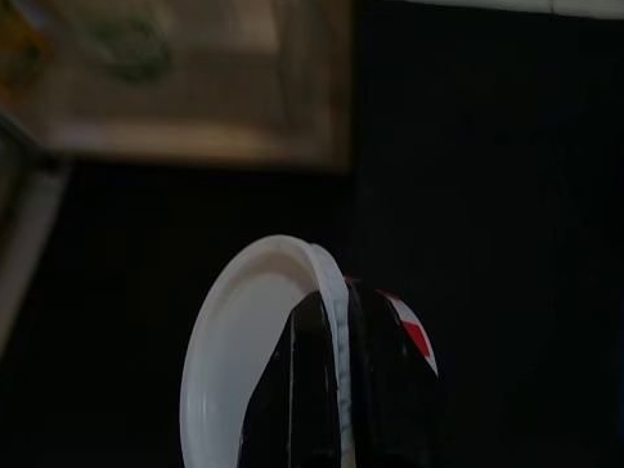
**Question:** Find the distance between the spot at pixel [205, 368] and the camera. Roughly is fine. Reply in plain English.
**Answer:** The spot at pixel [205, 368] is at a depth of 6 in.

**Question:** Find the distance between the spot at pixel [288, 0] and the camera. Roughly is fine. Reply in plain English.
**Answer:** The spot at pixel [288, 0] is at a depth of 14 in.

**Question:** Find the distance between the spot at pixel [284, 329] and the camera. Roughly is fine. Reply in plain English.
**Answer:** The spot at pixel [284, 329] is at a depth of 4 in.

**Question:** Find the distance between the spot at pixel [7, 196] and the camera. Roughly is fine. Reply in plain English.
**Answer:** The spot at pixel [7, 196] is at a depth of 30 in.

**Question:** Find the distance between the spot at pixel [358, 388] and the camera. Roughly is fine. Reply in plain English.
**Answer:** The spot at pixel [358, 388] is at a depth of 3 in.

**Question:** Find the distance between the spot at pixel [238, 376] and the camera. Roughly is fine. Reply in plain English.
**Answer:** The spot at pixel [238, 376] is at a depth of 6 in.

